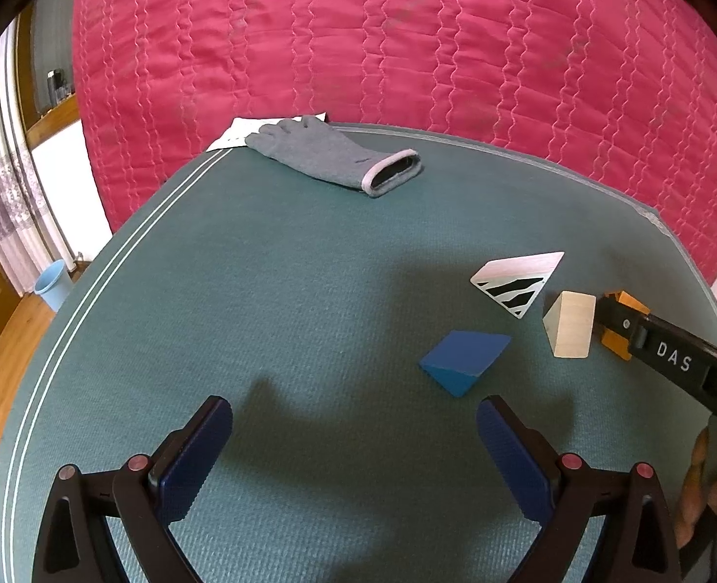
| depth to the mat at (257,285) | 17.5 centimetres. |
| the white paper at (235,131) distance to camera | 36.2 centimetres. |
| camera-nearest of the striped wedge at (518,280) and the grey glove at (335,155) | The striped wedge. |
